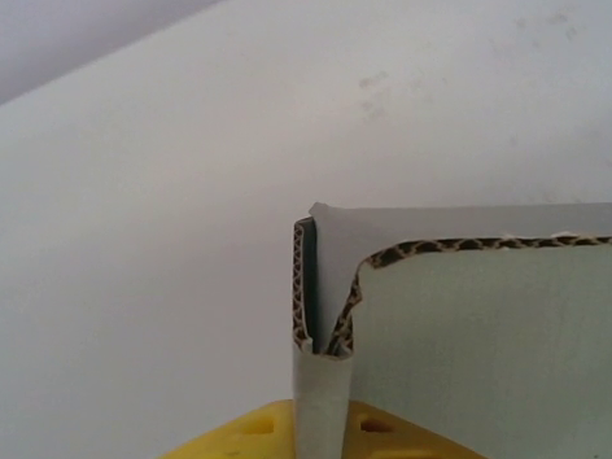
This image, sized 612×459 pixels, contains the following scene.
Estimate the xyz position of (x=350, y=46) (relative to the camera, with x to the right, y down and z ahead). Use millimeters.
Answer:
(31, -127, 354)

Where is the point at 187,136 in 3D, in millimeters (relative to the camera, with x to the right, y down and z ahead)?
(-74, -58, 319)

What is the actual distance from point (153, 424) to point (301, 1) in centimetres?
30.8

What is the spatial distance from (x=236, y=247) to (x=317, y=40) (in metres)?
0.170

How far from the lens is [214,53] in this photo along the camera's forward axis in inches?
14.08

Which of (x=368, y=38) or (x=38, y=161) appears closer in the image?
(x=38, y=161)

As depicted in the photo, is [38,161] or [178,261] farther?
[38,161]

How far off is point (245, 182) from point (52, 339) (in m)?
0.132

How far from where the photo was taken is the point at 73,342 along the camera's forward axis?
0.251 metres

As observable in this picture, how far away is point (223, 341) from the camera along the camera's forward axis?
0.247 m

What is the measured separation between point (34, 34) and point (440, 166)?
0.279 meters

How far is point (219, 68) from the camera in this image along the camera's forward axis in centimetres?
35.0

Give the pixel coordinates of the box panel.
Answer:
(541,362)

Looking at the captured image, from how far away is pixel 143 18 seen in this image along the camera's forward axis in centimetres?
37.4

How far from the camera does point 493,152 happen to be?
0.980 ft

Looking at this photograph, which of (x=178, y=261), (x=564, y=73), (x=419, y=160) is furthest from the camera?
(x=564, y=73)

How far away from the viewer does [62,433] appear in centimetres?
22.8

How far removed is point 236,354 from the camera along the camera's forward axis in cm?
24.3
